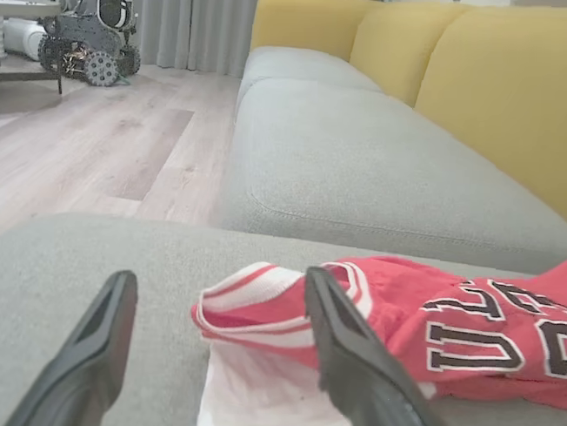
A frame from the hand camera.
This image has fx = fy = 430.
What's the depth to point 156,72 (centimeters)? Roughly is fine. Answer in JSON. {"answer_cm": 315}
Would you say point 393,120 lies more than 60 centimeters from where the camera is? Answer in JSON. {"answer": true}
From where the camera stands, is point 205,6 or point 449,267 closer? Answer in JSON. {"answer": "point 449,267"}
Please tell me the depth of point 132,53 as seen from the camera. (Unit: centimeters) Roughly is fine. Answer in JSON. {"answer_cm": 286}
Point 145,254 — depth (centimeters)? Roughly is fine. Answer in JSON. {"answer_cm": 38}
